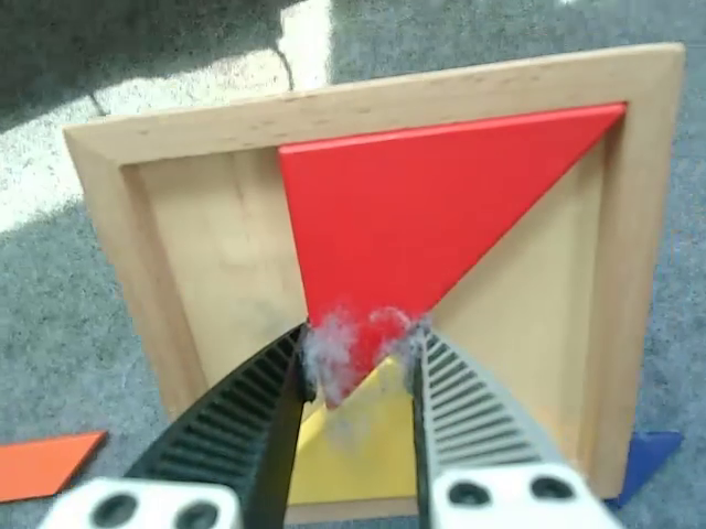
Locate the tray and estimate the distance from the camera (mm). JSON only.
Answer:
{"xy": [364, 99], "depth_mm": 115}

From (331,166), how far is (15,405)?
0.23 m

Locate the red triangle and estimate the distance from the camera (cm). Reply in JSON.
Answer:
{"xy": [419, 211], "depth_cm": 12.2}

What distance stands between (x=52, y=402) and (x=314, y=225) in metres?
0.21

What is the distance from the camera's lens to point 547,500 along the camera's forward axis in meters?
0.07

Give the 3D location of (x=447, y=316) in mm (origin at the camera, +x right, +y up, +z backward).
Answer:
(28, -16, -147)

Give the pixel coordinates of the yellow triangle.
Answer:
(343,452)

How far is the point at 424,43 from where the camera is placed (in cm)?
28.3

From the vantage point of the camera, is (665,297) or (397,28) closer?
(665,297)

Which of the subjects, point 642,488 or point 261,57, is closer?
point 642,488

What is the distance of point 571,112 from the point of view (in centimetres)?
11.3

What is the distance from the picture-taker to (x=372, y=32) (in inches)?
11.21

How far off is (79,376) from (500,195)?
0.755 feet

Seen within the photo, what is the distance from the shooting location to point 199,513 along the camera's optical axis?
7.3 cm

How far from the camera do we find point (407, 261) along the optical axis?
0.12 m

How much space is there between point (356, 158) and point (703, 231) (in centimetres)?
23.7

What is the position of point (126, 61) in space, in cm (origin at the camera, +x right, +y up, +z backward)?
(-12.8, 11.5, -28.4)

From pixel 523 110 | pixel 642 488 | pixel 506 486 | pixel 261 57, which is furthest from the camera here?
pixel 261 57

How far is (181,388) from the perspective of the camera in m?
0.16

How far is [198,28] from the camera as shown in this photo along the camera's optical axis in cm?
28.7
